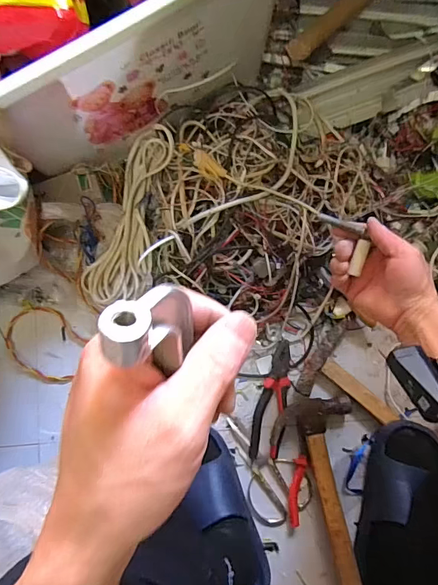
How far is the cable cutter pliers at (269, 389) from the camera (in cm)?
68.4
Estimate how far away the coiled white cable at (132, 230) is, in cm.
70.0
